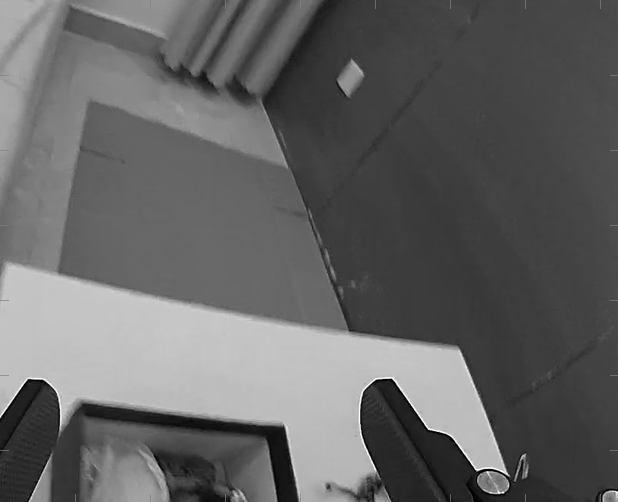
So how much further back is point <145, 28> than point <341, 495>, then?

Point <145, 28> is farther by 118 centimetres.

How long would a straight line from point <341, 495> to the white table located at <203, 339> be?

About 14 centimetres.

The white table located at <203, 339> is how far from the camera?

I'd estimate 30 centimetres.

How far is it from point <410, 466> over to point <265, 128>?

They're about 163 centimetres apart.

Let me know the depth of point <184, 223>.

Somewhere near 105 centimetres.

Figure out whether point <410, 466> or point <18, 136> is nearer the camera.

That's point <410, 466>.

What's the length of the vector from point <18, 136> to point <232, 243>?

They're about 76 centimetres apart.

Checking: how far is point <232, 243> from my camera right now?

It's 110 centimetres away.

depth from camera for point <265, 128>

About 164 centimetres.

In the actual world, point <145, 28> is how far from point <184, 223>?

It's about 88 centimetres.

